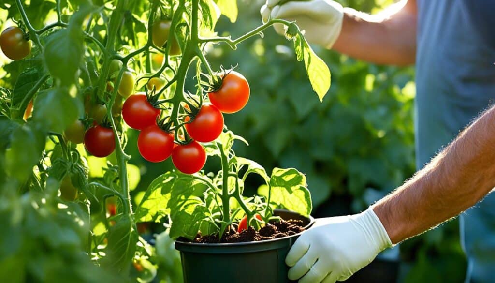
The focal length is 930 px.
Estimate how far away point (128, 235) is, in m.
1.211
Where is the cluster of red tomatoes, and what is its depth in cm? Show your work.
Position in the image: (193, 126)
Edge pixels: (138, 145), (248, 98)
Apparent span = sqrt((248 - 138)^2 + (145 - 98)^2) = 120 px
Physical span: about 16.6 cm
Depth = focal length * physical span / apparent span = 930 * 16.6 / 120 = 128.7 cm
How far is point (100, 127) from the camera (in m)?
1.285
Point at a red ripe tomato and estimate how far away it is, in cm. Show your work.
Position in the image: (231, 94)
Edge pixels: (219, 109), (243, 76)
Apparent span = sqrt((243 - 219)^2 + (109 - 76)^2) = 41 px
Physical span: about 5.8 cm
Depth = focal length * physical span / apparent span = 930 * 5.8 / 41 = 131.6 cm
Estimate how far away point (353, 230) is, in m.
1.548
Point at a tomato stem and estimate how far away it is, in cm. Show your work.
Position in the image: (225, 184)
Edge pixels: (220, 143), (227, 222)
Apparent span = sqrt((227 - 220)^2 + (222 - 143)^2) = 79 px
Physical span: about 11.8 cm
Depth = focal length * physical span / apparent span = 930 * 11.8 / 79 = 138.9 cm
